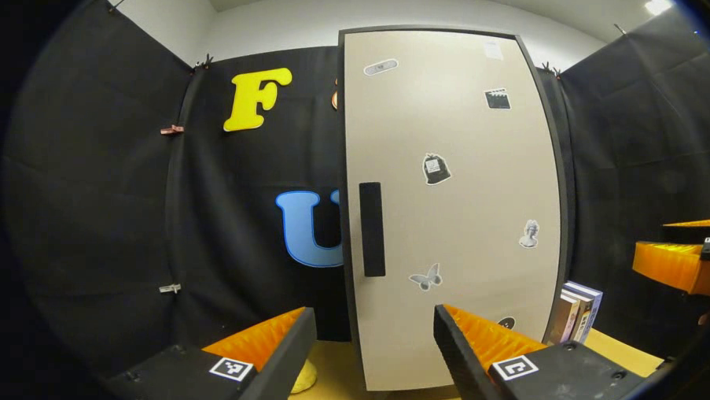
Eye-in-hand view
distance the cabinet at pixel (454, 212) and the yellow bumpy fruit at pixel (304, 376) 0.541 meters
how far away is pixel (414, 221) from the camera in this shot 0.349 meters
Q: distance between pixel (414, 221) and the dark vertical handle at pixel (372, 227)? 0.062 meters
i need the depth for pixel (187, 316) 0.711 meters
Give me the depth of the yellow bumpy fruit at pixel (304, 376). 0.450 meters
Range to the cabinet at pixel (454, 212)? 0.340 meters
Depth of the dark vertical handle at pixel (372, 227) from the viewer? 0.357 meters
